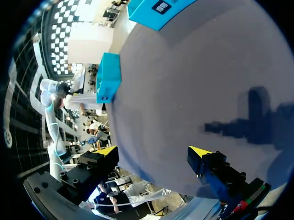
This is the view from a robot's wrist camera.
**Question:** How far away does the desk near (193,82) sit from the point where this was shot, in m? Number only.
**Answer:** 0.227

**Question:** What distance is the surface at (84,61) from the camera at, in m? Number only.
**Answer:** 4.308

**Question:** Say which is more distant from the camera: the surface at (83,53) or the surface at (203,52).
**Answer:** surface at (83,53)

